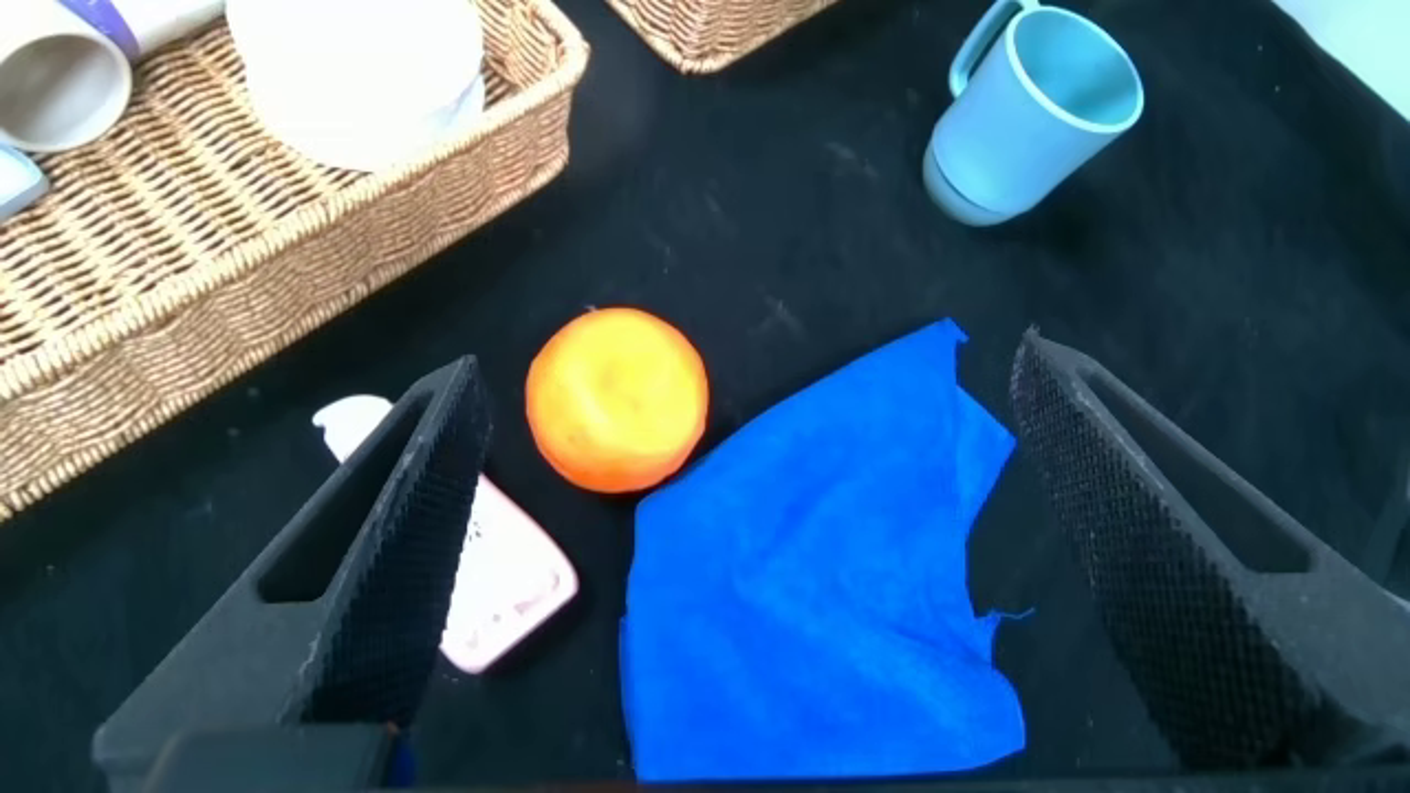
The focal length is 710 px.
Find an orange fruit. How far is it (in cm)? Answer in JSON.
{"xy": [613, 388], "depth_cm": 27.0}
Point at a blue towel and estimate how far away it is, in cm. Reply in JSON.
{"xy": [809, 672], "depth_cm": 26.8}
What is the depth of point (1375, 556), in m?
0.404
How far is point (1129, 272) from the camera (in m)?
0.442
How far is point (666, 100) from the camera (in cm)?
39.7
